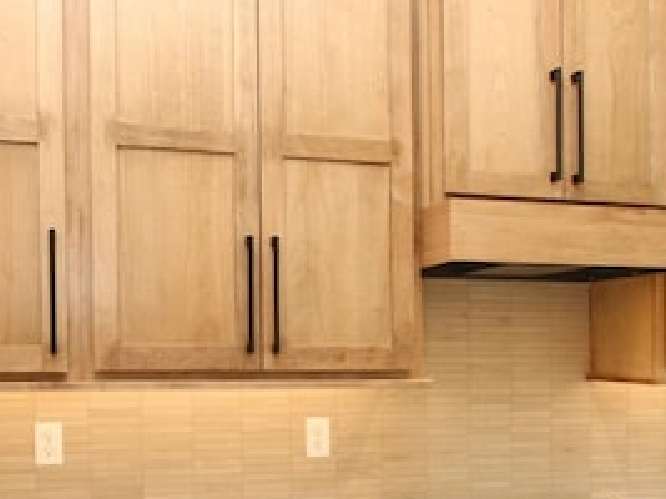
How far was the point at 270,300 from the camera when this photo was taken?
191 cm

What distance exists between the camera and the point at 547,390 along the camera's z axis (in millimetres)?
2477

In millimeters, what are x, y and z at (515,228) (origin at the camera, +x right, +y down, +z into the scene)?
(445, -46, 1974)

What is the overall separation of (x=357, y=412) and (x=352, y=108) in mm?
871

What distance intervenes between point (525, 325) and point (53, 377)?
4.65ft

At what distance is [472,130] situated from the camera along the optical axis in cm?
202

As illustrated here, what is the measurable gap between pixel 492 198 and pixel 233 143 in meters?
0.65

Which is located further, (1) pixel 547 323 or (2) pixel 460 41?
(1) pixel 547 323

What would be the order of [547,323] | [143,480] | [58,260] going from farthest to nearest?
[547,323] → [143,480] → [58,260]

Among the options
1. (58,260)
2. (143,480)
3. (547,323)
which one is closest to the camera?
(58,260)

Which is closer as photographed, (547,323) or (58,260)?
(58,260)

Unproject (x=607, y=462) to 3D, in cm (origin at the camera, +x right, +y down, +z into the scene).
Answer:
(88, 69, 251)

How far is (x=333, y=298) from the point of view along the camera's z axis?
1951mm

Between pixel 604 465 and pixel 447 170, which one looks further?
pixel 604 465

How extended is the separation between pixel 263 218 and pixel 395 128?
41 cm

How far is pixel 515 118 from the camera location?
6.75ft

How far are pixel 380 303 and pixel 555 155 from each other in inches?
23.0

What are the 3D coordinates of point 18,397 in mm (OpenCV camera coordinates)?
(-834, 396, 2072)

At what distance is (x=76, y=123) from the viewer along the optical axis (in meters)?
1.84

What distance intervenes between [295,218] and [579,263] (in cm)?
73

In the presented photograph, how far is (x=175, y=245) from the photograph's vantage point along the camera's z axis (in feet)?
6.14

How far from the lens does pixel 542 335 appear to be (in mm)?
2492

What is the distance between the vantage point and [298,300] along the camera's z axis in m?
1.93
